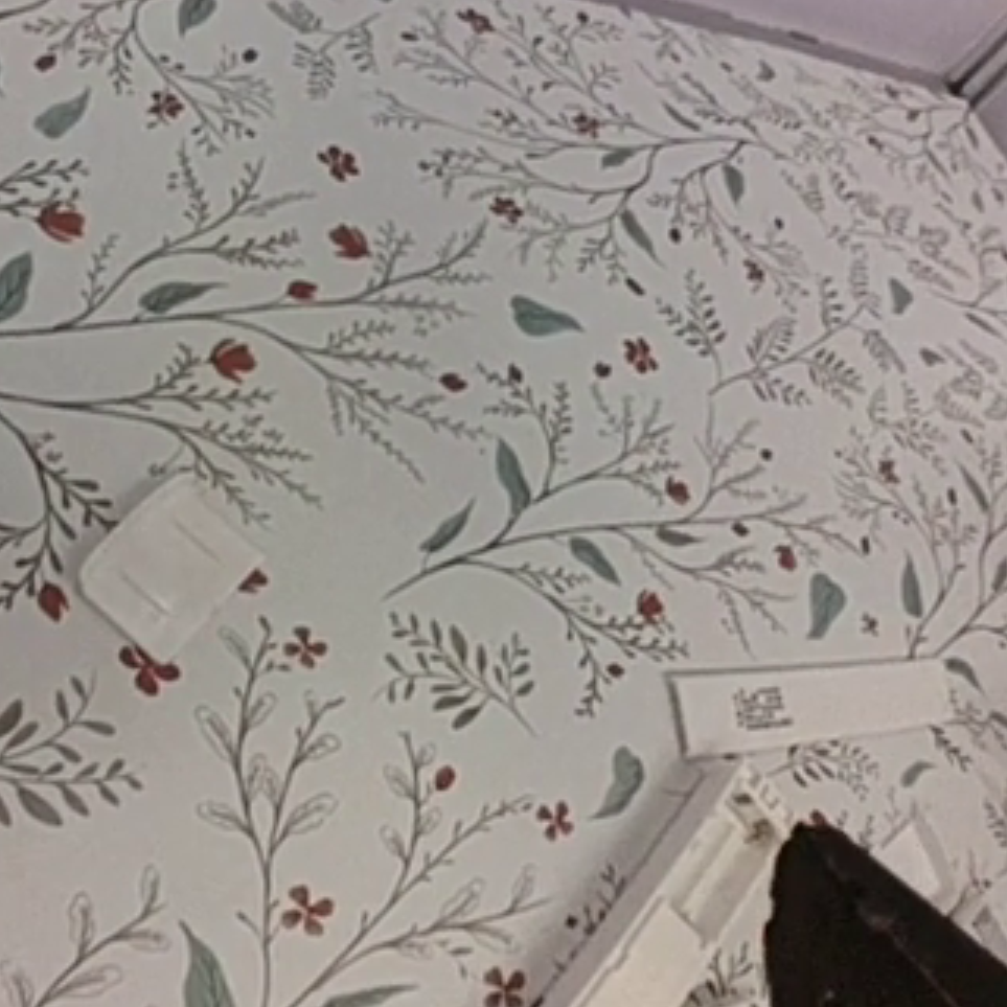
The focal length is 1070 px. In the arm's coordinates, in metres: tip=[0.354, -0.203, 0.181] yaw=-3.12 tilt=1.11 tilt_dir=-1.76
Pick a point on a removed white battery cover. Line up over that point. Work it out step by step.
Removed white battery cover: at (174, 556)
Spot straight below the gripper: (71, 956)
Offset right in the picture ≈ 0.016 m
Offset up in the picture ≈ 0.113 m
Picture right, in the arm's axes = (cos(yaw), sin(yaw)) = (cos(-3.12), sin(-3.12)) = (-1.000, -0.022)
Picture up, in the arm's axes = (-sin(yaw), cos(yaw)) = (0.022, -1.000)
Move = offset right * picture right + offset up * picture up = 0.016 * (-1.000, -0.022) + 0.113 * (0.022, -1.000) = (-0.014, -0.113) m
New position = tip + move = (0.354, -0.203) + (-0.014, -0.113) = (0.340, -0.316) m
Distance to move = sqrt((-0.014)^2 + (-0.113)^2) = 0.114 m
Lined up already (within 0.02 m)? 0.114 >= 0.02, so no
